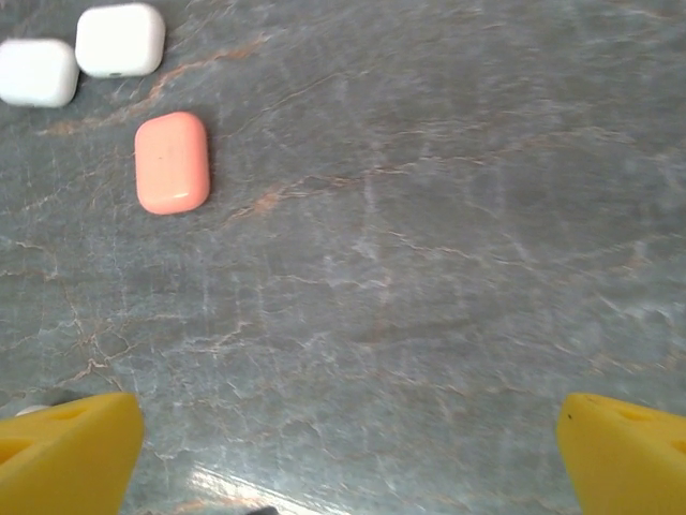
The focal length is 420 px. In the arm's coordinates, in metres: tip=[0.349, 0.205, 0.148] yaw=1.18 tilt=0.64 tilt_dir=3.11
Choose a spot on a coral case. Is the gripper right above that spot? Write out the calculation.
Coral case: at (172, 161)
Spot straight below the gripper: (411, 354)
Error right in the image: about -0.132 m
Error up in the image: about 0.109 m
Image right, in the arm's axes = (cos(yaw), sin(yaw)) = (cos(1.18), sin(1.18)) = (0.381, 0.925)
Image up, in the arm's axes = (-sin(yaw), cos(yaw)) = (-0.925, 0.381)
Move = error right * image right + error up * image up = -0.132 * (0.381, 0.925) + 0.109 * (-0.925, 0.381) = (-0.151, -0.081) m
Goal = tip + move = (0.349, 0.205) + (-0.151, -0.081) = (0.198, 0.124) m
Length of the move = sqrt((-0.151)^2 + (-0.081)^2) = 0.171 m
Lined up (within 0.02 m)? 0.171 >= 0.02, so no
